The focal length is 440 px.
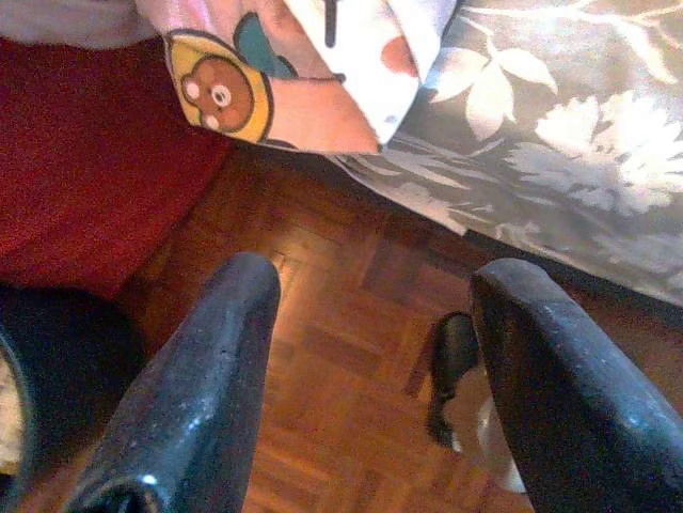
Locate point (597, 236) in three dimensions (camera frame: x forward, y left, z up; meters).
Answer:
(0.367, -0.220, 0.016)

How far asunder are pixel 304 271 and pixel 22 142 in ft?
1.280

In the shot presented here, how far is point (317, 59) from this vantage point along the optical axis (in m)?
0.238

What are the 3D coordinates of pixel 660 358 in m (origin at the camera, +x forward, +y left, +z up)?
(0.652, -0.490, -0.159)

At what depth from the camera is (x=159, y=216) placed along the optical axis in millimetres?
615

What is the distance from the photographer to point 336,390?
2.197 feet

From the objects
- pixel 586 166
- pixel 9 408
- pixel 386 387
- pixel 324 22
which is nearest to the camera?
pixel 324 22

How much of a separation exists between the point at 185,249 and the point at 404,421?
43.2 cm

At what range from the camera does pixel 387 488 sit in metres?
0.656

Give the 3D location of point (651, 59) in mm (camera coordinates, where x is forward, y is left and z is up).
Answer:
(244, -178, 112)

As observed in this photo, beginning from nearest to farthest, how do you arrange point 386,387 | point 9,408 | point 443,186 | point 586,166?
point 586,166
point 443,186
point 9,408
point 386,387

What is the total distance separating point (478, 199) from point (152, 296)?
51.8cm

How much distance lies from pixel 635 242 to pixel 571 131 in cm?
13.9

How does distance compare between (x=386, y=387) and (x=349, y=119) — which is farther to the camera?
(x=386, y=387)

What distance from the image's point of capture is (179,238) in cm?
67.0

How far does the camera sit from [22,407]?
0.406m

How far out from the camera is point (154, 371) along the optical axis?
6.1 cm

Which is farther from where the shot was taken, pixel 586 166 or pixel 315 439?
pixel 315 439

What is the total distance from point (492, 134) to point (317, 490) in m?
0.591

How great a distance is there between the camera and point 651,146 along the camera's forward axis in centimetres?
26.4

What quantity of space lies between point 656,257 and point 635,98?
6.45 inches

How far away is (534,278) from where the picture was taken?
8.5 cm

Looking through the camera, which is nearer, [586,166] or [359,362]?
[586,166]
